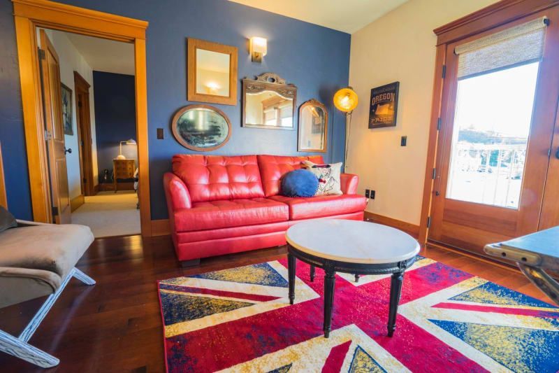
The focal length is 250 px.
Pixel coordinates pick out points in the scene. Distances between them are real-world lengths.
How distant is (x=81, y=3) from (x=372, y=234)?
10.9 ft

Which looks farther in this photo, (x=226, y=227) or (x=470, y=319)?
(x=226, y=227)

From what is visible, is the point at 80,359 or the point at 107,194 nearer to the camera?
the point at 80,359

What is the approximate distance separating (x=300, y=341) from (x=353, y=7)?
12.2ft

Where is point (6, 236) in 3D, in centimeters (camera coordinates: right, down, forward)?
(-153, 28, 142)

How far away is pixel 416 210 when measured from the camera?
308 centimetres

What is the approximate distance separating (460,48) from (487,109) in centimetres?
69

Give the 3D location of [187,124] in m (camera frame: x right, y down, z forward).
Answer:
(-1.09, -0.73, 3.03)

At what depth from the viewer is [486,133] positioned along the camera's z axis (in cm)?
244

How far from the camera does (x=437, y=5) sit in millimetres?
2770

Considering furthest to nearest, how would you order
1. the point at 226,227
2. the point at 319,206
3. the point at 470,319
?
the point at 319,206 > the point at 226,227 > the point at 470,319

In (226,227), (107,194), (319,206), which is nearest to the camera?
(226,227)

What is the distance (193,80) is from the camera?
9.82ft

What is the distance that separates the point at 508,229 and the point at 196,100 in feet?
11.2

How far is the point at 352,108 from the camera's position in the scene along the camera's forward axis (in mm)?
3666

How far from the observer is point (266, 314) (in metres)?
1.48

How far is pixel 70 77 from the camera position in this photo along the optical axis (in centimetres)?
431

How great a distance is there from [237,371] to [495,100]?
299 centimetres

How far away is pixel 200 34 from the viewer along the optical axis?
9.77 feet

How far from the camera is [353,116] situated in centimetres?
402

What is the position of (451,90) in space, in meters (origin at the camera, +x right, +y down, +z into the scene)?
(1.81, -1.01, 2.69)

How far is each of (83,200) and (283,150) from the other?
3.82 m

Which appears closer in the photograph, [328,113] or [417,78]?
[417,78]
